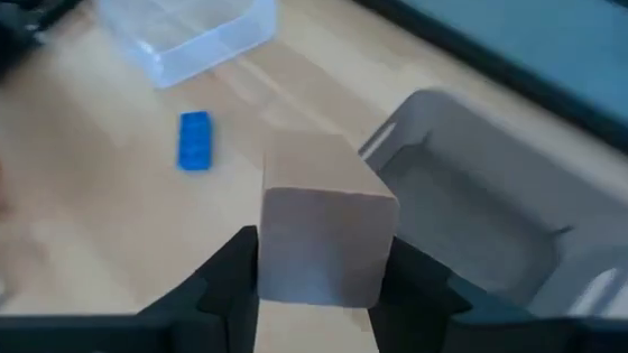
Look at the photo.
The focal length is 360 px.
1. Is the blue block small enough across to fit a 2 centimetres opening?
no
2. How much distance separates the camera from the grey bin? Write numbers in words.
thirty-three centimetres
